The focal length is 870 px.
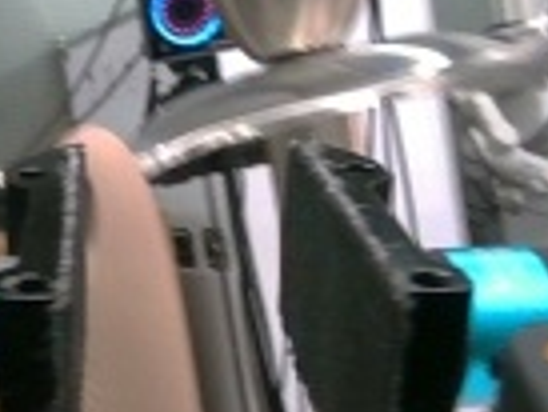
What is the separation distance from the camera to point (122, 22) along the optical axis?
258.6 centimetres

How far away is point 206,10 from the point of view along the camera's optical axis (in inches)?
46.55

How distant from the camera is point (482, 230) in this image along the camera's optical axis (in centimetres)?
311.3

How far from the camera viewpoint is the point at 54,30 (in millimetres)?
2874

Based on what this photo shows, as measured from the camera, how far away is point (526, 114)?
288.9 centimetres

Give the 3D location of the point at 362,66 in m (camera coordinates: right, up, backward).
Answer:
(0.015, 0.024, -0.156)

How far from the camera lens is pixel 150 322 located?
121 mm

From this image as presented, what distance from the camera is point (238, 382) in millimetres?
2203

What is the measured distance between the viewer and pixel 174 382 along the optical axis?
125mm

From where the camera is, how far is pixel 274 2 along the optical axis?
0.542ft
